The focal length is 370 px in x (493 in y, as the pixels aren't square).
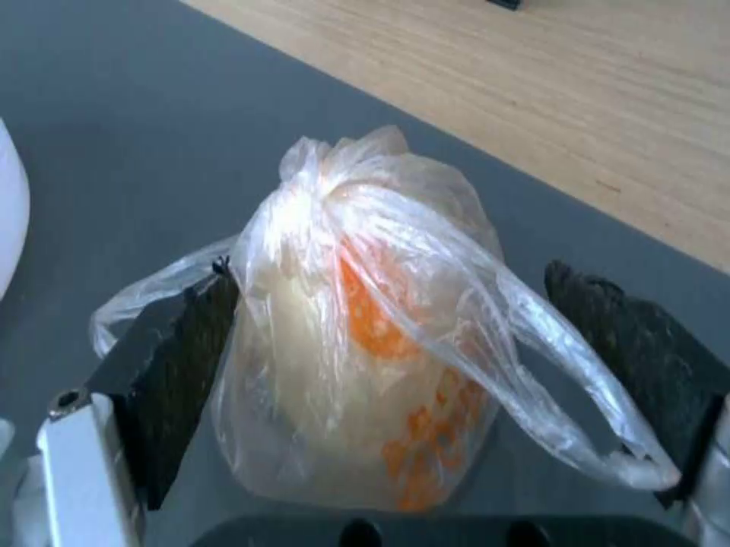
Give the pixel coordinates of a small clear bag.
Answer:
(366, 335)

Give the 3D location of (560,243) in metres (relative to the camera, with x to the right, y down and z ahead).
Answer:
(0.090, -0.011, 0.172)

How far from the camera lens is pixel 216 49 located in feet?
0.810

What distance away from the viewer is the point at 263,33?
25.9 centimetres

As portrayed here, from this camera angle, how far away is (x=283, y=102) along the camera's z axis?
221mm

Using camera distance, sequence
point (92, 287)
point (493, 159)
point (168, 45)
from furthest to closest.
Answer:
point (168, 45)
point (493, 159)
point (92, 287)

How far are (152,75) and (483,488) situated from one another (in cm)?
25.1

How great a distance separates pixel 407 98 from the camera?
0.738 ft

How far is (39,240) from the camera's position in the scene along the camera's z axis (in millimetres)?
173

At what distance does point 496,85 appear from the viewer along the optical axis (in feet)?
0.759

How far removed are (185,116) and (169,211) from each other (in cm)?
5.7

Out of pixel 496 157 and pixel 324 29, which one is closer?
pixel 496 157

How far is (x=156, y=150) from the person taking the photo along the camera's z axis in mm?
201

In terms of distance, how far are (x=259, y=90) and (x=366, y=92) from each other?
65 millimetres

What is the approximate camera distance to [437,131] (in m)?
0.208

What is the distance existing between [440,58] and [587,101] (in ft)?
0.302

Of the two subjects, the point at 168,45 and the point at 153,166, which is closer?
the point at 153,166

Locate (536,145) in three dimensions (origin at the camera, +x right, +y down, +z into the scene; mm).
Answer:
(95, -54, 206)
